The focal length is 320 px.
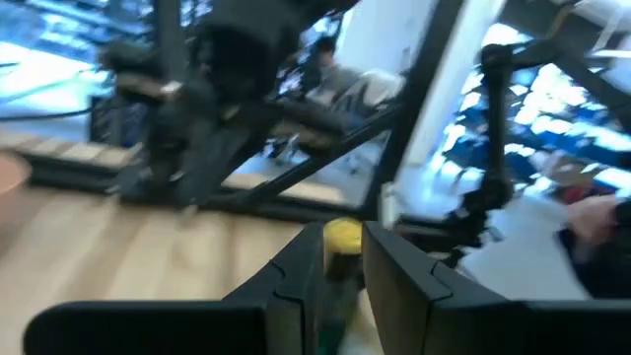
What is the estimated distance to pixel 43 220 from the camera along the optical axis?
1.282ft

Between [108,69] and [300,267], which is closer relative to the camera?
[300,267]

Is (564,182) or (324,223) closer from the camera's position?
(324,223)

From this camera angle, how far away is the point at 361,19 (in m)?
3.546

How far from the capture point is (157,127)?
1.425 feet

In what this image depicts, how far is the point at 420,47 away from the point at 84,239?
523 mm

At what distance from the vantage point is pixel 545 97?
4.207 meters

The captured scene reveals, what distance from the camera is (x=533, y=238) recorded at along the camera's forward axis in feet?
10.456

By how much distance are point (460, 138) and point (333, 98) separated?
80.10 inches

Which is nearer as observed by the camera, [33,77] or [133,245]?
[133,245]

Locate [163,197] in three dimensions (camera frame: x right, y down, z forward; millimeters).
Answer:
(-236, 26, 485)

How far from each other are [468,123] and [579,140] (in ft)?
6.070

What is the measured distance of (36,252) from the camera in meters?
0.343

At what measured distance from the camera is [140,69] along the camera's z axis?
23.0 cm

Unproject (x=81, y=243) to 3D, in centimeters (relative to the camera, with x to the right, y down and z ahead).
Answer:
(-28.0, 7.4, 37.4)

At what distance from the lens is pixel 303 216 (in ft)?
1.819

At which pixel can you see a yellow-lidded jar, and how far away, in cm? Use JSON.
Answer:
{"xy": [343, 237], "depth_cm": 33.7}

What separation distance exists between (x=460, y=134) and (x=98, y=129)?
3661 mm
